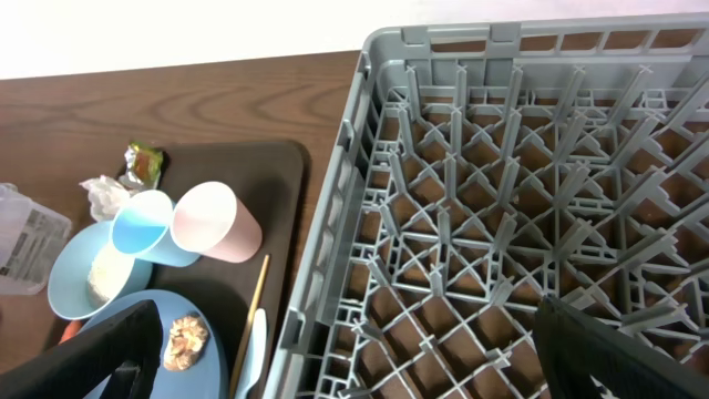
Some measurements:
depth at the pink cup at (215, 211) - 40.9 cm
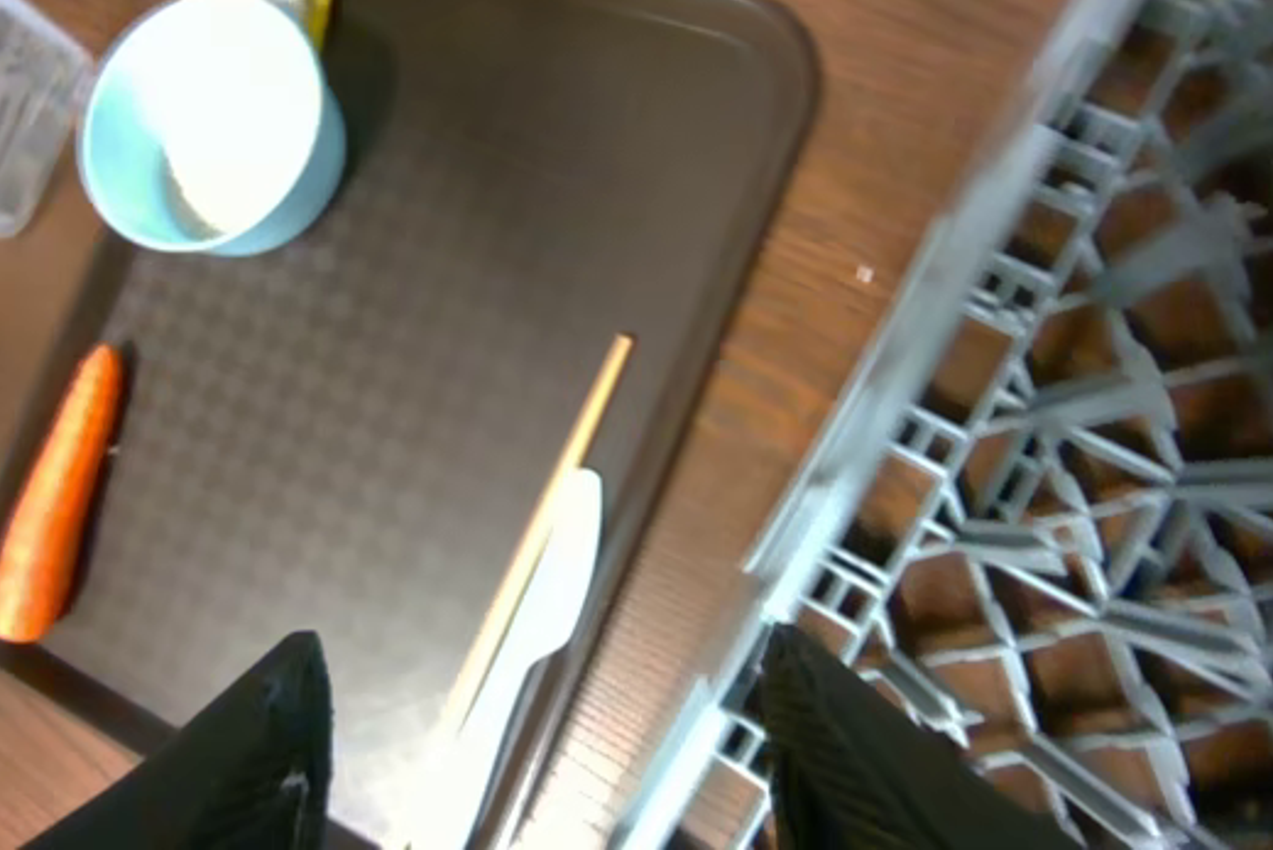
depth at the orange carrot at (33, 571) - 35.9 cm
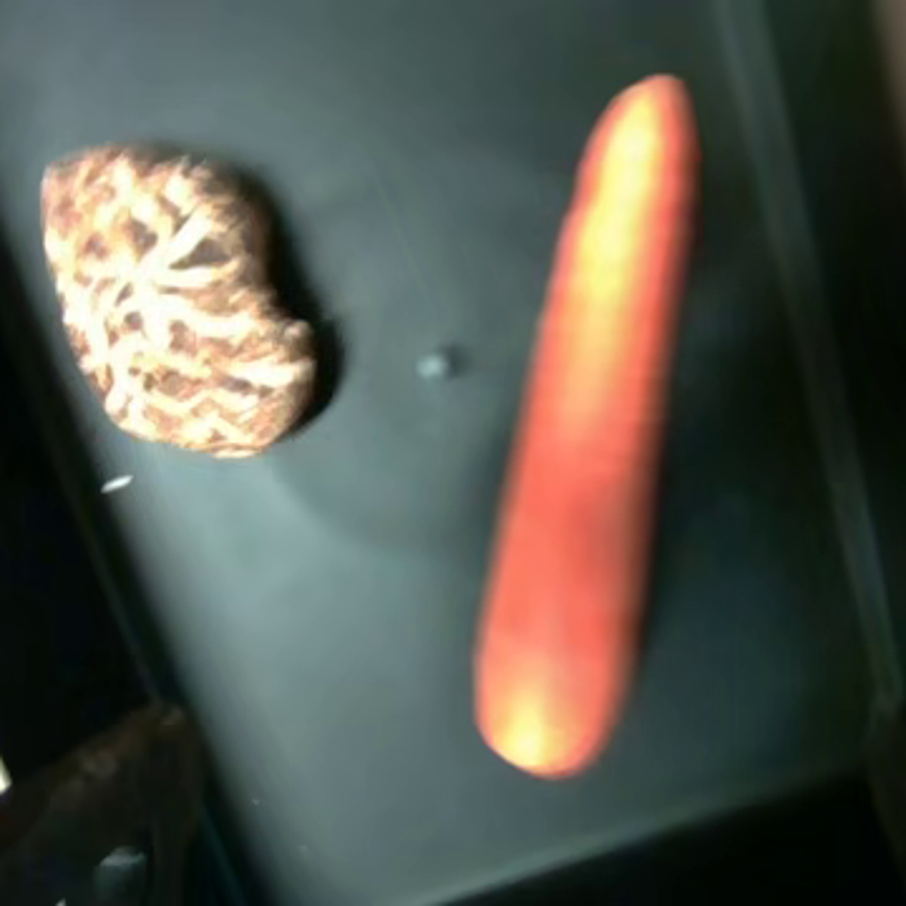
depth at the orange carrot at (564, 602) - 18.0 cm
